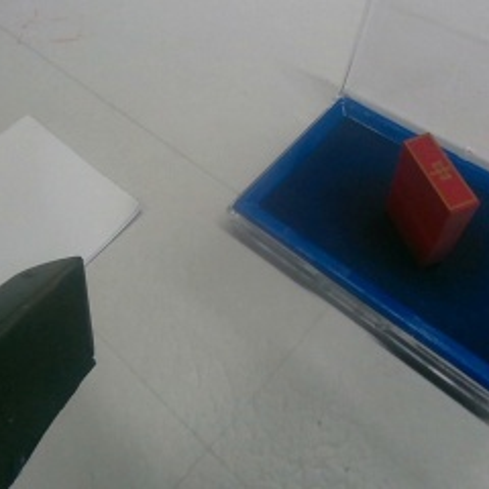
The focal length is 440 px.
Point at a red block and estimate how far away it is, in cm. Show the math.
Position in the image: (432, 198)
Edges: (400, 163), (455, 241)
Size in pixels = sqrt((455 - 400)^2 + (241 - 163)^2) = 95 px
Actual size: about 3.4 cm
Depth = focal length * actual size / size in pixels = 440 * 3.4 / 95 = 15.7 cm
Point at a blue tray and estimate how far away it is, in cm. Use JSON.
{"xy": [453, 308], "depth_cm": 16.8}
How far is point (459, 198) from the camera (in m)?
0.141
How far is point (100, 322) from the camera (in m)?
0.194
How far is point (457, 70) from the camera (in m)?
0.246
